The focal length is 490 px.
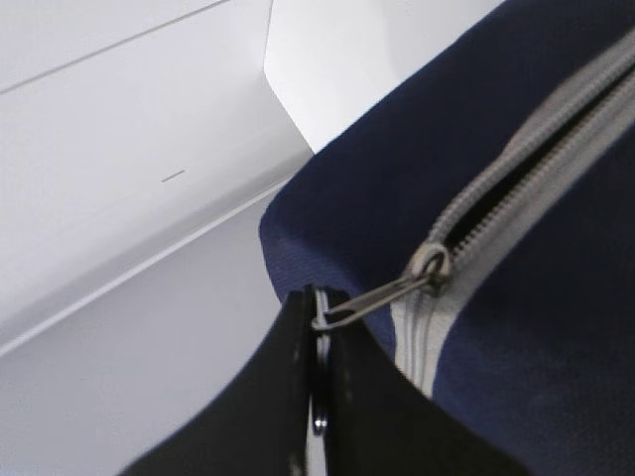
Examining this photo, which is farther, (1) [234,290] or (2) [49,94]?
(1) [234,290]

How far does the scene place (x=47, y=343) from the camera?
3.624 ft

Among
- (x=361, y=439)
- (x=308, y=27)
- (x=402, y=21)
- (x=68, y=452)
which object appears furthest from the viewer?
(x=68, y=452)

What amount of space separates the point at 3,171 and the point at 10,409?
0.664 m

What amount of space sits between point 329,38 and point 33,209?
53.1 cm

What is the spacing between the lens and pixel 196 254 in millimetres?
1231

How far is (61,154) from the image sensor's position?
2.233 ft

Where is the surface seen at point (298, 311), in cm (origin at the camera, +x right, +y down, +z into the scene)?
(-0.5, 2.0, 10.3)

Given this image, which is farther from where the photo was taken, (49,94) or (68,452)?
(68,452)

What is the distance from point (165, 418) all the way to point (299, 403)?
3.759 ft

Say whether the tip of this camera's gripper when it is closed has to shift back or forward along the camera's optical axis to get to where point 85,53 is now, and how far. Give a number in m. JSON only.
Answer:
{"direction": "forward", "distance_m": 0.418}

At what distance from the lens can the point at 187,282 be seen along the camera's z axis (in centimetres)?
120.2

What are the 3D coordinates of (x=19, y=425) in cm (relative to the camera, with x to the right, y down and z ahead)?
(-63.2, 43.5, 103.1)

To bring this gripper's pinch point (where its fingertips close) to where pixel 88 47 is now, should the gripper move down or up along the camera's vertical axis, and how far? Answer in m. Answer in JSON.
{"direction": "up", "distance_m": 0.214}

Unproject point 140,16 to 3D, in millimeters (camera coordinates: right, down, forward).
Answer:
(-197, -223, 538)

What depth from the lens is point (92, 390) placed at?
1.082m

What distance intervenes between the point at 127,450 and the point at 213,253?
1.547ft

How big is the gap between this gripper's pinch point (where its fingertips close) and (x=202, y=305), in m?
1.117

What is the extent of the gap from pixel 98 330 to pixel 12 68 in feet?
2.564

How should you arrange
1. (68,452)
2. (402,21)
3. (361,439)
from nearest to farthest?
(361,439), (402,21), (68,452)

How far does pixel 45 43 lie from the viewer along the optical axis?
495mm

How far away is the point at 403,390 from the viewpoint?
0.249 feet

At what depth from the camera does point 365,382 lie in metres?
0.078

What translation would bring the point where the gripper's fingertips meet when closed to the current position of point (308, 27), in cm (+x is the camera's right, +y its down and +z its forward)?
(-1.3, -26.2, 47.9)

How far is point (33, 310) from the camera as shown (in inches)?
42.72

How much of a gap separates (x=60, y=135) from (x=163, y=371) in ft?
2.175
